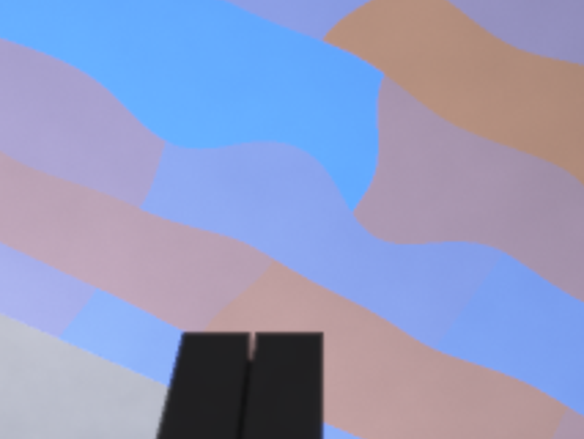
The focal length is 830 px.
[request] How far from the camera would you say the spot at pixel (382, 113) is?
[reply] 22.0 cm
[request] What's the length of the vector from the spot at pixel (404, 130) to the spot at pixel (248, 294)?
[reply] 6.9 cm
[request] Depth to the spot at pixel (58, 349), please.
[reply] 106.3 cm
